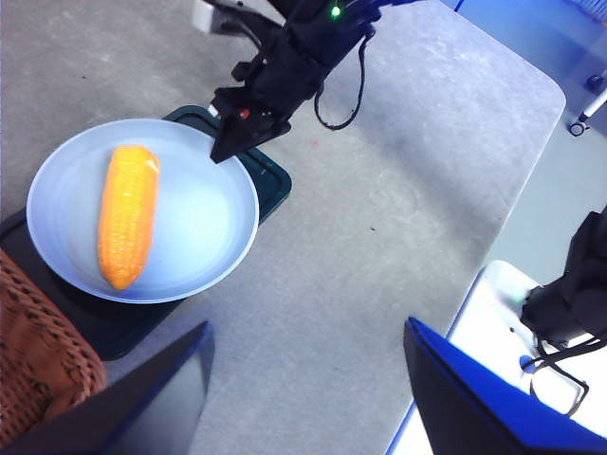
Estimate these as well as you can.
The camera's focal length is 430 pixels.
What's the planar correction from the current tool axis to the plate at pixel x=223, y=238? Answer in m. 0.090 meters left, 0.093 meters down.
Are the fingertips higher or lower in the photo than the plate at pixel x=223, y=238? Lower.
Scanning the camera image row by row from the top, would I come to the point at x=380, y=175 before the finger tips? Yes.
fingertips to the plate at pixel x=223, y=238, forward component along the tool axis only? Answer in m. 0.303 meters.
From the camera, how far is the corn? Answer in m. 0.384 meters.
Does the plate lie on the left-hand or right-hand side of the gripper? Left.
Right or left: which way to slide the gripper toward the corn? Left.
